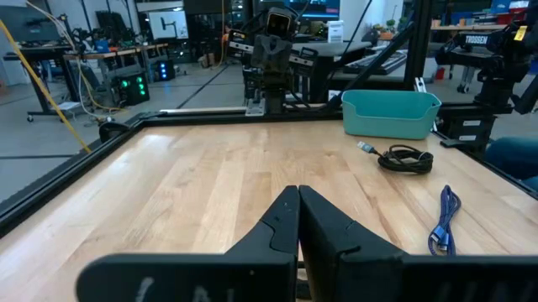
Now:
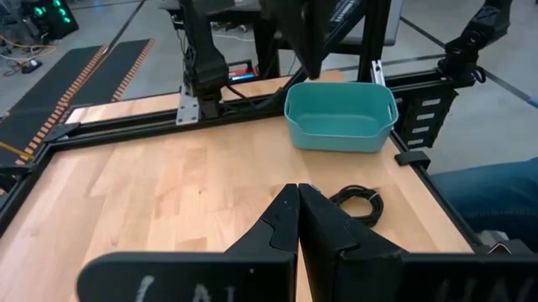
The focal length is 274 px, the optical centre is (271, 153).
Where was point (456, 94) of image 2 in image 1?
[495, 117]
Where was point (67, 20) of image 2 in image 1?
[143, 93]
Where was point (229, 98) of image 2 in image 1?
[289, 106]
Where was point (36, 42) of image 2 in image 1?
[115, 106]
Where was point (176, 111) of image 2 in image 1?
[244, 110]
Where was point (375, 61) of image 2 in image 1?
[417, 78]
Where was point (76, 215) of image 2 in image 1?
[160, 155]
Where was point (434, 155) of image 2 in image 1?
hidden
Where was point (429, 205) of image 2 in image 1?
[478, 168]
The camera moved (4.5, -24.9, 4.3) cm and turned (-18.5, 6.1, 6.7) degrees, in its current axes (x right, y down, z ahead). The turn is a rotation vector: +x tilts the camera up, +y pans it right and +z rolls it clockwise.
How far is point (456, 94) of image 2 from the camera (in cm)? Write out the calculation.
Same point in image 1: (495, 117)
Lens distortion: small
Without the rotation = (495, 117) rotated by (18.5, -6.1, -6.7) degrees = (461, 0)
Disparity in y = 0 − 94 = -94 px
Pixels from centre = 0 − 153 = -153 px
Depth = (focal length × move down − pixels from centre × move ahead) ÷ disparity = (274 × (-24.9) − (-153) × 4.3) ÷ (-94) = (-6822.6 − (-657.9)) ÷ (-94) = -6164.7 ÷ (-94) = 65.6 cm
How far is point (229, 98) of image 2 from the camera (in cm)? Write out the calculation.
Same point in image 1: (289, 106)
Lens distortion: small
Without the rotation = (289, 106) rotated by (18.5, -6.1, -6.7) degrees = (248, 6)
Disparity in y = 6 − 98 = -92 px
Pixels from centre = 6 − 153 = -147 px
Depth = (focal length × move down − pixels from centre × move ahead) ÷ disparity = (274 × (-24.9) − (-147) × 4.3) ÷ (-92) = (-6822.6 − (-632.1)) ÷ (-92) = -6190.5 ÷ (-92) = 67.3 cm
